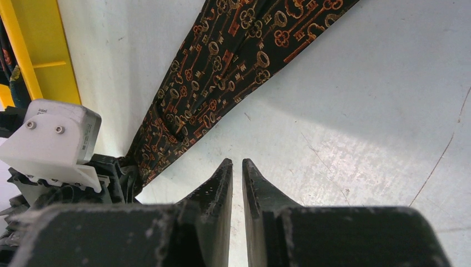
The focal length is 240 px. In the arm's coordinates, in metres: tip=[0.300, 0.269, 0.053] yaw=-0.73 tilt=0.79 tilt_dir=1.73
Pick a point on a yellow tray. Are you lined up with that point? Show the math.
Yellow tray: pixel (31, 19)
Where the gripper would land if lowered vertically: (274, 137)
Offset right in the picture ≈ -0.319 m
Offset up in the picture ≈ 0.089 m
Picture right, in the arm's axes = (cos(yaw), sin(yaw)) = (cos(-0.73), sin(-0.73)) = (0.745, -0.667)
Picture up, in the arm's axes = (-sin(yaw), cos(yaw)) = (0.667, 0.745)
Move = offset right · picture right + offset up · picture up = -0.319 · (0.745, -0.667) + 0.089 · (0.667, 0.745) = (-0.178, 0.279) m
Goal = tip + move = (0.300, 0.269) + (-0.178, 0.279) = (0.122, 0.548) m
Length of the move = √((-0.178)² + 0.279²) = 0.331 m
Lined up (within 0.02 m)? 0.331 ≥ 0.02, so no
